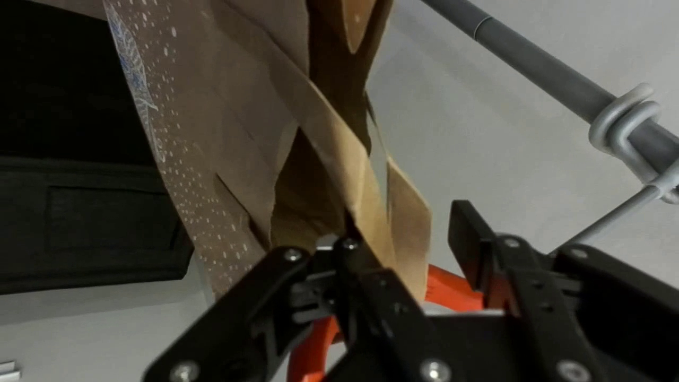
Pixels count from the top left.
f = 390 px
Compared with the point at (39, 96), is the handle strap at (411, 233) farther from the camera?
(A) No
(B) Yes
Answer: (A) No
Which one's nearer, the point at (642, 87) or the point at (124, 310)?
(A) the point at (642, 87)
(B) the point at (124, 310)
Answer: (A) the point at (642, 87)
what is distance of the point at (139, 294) to the camera
(A) 50.2 inches
(B) 102.8 inches
(C) 71.8 inches
Answer: (A) 50.2 inches
Find the depth of the point at (565, 252).
(A) 7.7 inches
(B) 12.5 inches
(C) 4.8 inches
Answer: (C) 4.8 inches
From where this photo was taken, how far away is the point at (34, 306)?
(A) 110.5 inches
(B) 43.9 inches
(C) 27.7 inches
(D) 69.7 inches
Answer: (B) 43.9 inches
In this picture, how far from the camera is the point at (61, 356)?
(A) 23.3 inches
(B) 12.8 inches
(C) 42.4 inches
(D) 7.0 inches
Answer: (C) 42.4 inches
How far does the point at (61, 356) sit from the handle strap at (411, 233)?
(A) 102.8 inches
(B) 51.1 inches
Answer: (B) 51.1 inches
